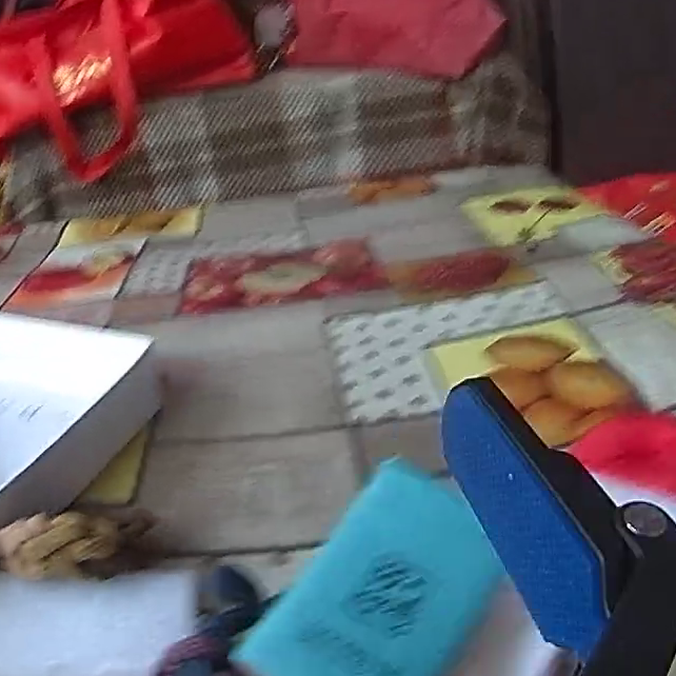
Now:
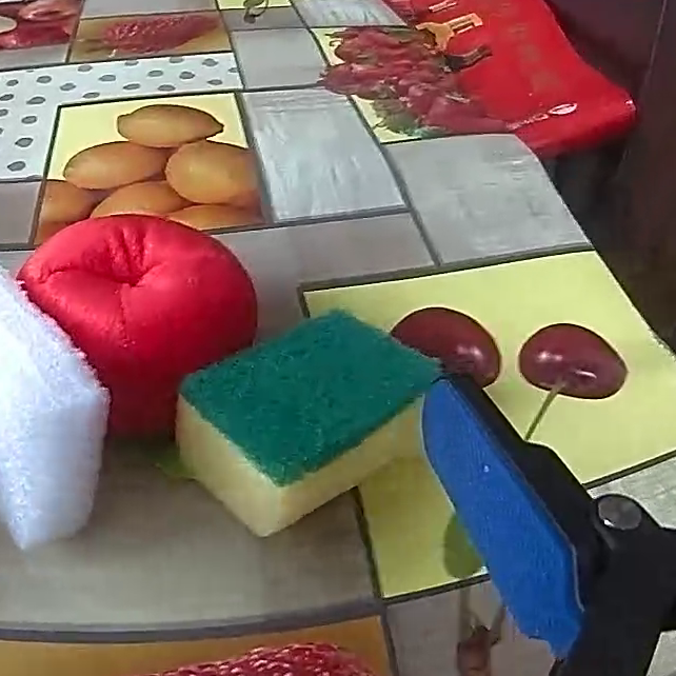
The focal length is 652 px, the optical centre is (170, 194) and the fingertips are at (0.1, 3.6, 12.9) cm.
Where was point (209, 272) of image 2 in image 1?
out of view
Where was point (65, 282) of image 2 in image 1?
[620, 468]
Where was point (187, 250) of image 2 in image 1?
[675, 429]
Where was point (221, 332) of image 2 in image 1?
out of view
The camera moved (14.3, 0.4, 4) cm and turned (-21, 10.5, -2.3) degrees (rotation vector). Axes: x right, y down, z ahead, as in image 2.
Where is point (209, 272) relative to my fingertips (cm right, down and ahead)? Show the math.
In image 1: out of view, so can't triangulate
Depth by eye ~ 17.5 cm
Right of the camera = (x - centre x) * depth / focal length = (209 - 170) * 17.5 / 652 = 1.0 cm
Down from the camera = (y - centre y) * depth / focal length = (272 - 194) * 17.5 / 652 = 2.1 cm
Offset = (right, down, depth) - fingertips = (1.0, 2.1, 17.5) - (0.1, 3.6, 12.9) = (0.9, -1.5, 4.6) cm
Between the fingers? no
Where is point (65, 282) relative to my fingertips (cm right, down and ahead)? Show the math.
In image 1: (620, 468)
Lens distortion: too large to triangulate
Depth by eye ~ 17.2 cm
Right of the camera = (x - centre x) * depth / focal length = (65 - 170) * 17.2 / 652 = -2.8 cm
Down from the camera = (y - centre y) * depth / focal length = (282 - 194) * 17.2 / 652 = 2.3 cm
Offset = (right, down, depth) - fingertips = (-2.8, 2.3, 17.2) - (0.1, 3.6, 12.9) = (-2.9, -1.3, 4.3) cm
Between the fingers? no
